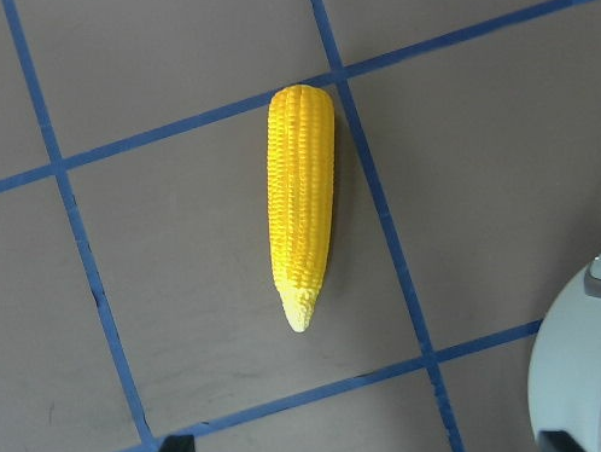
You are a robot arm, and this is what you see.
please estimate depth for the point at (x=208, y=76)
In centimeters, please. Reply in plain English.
The scene depth at the point at (x=208, y=76) is 46.9 centimetres.

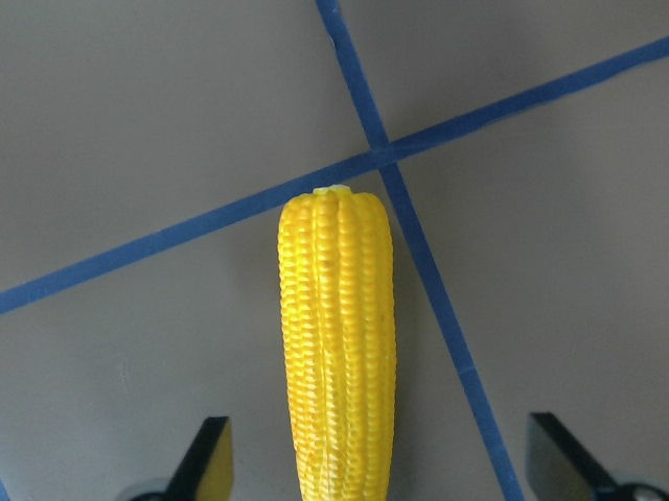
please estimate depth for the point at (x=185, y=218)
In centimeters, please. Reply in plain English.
The scene depth at the point at (x=185, y=218) is 23.6 centimetres.

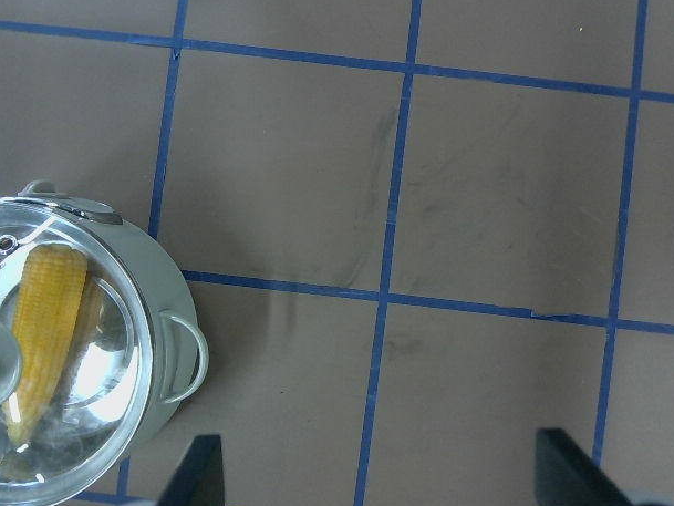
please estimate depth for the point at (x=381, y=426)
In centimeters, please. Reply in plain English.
The scene depth at the point at (x=381, y=426) is 52.7 centimetres.

